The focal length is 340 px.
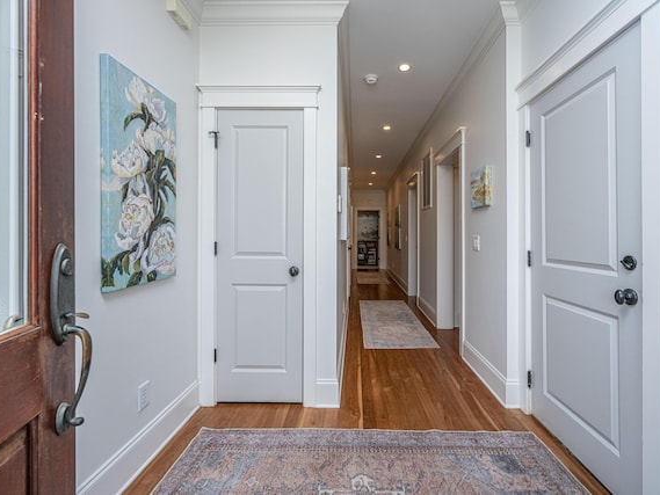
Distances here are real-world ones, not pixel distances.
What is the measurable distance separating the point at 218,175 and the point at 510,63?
2034 mm

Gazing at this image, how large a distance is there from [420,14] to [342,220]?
1620mm

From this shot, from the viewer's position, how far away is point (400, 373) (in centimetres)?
274

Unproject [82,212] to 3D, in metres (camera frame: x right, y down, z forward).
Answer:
(-0.91, -0.13, 1.23)

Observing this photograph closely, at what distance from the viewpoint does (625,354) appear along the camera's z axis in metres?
1.43

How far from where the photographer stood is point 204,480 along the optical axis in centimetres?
151

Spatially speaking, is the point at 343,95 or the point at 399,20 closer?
the point at 399,20

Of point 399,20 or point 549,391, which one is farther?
point 399,20

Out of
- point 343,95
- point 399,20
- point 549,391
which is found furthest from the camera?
point 343,95

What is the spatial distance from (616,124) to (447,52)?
68.2 inches

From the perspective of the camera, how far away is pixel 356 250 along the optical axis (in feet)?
35.4

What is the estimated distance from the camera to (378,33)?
254 cm

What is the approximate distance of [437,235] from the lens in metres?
4.04

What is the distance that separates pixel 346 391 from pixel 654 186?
199cm

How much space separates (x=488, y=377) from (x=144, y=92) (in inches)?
109

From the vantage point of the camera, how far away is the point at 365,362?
299 cm

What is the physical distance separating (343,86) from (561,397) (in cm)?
286

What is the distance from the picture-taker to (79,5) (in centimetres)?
120

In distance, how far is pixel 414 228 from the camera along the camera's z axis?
20.5 ft

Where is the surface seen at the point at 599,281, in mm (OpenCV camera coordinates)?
(1216, 152, 1573)

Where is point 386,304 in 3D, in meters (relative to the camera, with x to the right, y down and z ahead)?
(0.90, 0.90, 5.46)

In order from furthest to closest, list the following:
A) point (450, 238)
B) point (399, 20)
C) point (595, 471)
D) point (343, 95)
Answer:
point (450, 238)
point (343, 95)
point (399, 20)
point (595, 471)

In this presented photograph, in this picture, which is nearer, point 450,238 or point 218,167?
point 218,167
